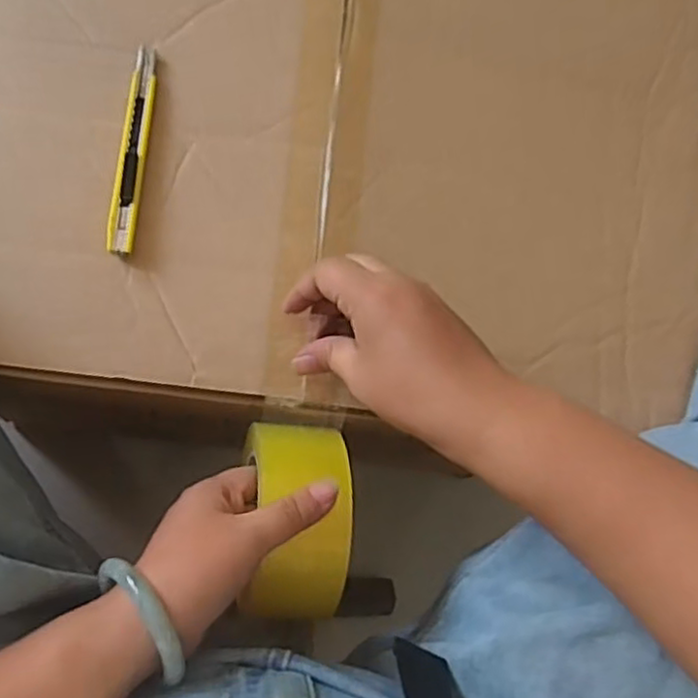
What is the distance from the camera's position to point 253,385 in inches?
16.26

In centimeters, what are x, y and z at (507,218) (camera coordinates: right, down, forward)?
(10.0, -8.3, 48.4)

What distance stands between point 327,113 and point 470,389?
210 mm

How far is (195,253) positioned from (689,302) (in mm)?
323

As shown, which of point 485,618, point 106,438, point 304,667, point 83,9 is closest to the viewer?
point 304,667

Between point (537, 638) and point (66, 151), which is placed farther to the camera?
point (66, 151)

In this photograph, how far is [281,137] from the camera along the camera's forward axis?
1.452 feet

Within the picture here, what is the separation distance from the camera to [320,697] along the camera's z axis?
1.071 ft

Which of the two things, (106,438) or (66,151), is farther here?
(106,438)

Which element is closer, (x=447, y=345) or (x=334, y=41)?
(x=447, y=345)

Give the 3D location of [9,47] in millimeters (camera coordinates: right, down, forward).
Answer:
(-207, -183, 420)

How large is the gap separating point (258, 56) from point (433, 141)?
0.399 feet

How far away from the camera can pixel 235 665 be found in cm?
33.5

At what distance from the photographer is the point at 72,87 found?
1.389 feet

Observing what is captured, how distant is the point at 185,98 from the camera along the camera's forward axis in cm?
43.4

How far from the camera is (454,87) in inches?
18.94

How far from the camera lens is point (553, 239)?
1.617ft

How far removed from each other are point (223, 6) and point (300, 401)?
25.0 cm

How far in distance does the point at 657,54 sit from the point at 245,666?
469 millimetres

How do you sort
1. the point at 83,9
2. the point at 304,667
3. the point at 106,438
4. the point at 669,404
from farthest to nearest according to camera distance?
the point at 106,438 > the point at 669,404 > the point at 83,9 > the point at 304,667

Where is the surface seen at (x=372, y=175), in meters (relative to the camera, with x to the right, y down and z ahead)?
(0.013, -0.105, 0.452)

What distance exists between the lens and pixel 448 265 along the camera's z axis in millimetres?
465

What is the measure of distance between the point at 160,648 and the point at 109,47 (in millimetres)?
350
